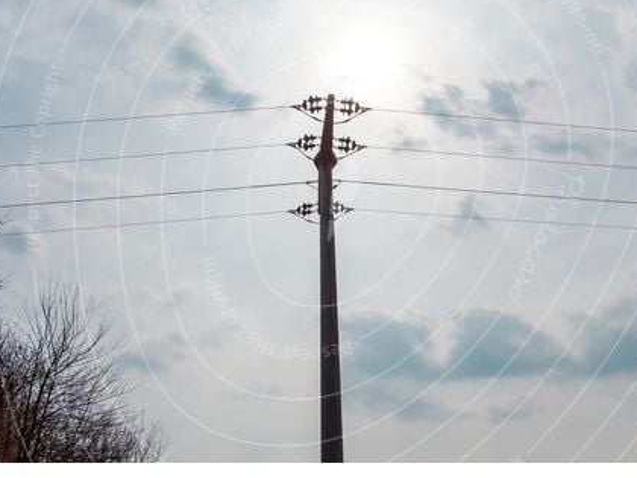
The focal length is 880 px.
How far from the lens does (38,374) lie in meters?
28.7

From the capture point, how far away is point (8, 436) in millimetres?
25876

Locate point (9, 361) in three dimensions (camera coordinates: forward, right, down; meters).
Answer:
(28.34, -9.80, 3.90)

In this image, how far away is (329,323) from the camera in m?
17.6

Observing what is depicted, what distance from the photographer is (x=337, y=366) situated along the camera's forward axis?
1703 cm

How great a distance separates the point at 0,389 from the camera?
2620cm

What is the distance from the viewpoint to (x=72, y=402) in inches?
1168

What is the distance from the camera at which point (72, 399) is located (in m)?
29.6

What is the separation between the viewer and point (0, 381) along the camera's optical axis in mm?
24826

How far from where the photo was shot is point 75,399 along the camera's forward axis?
29.7 metres
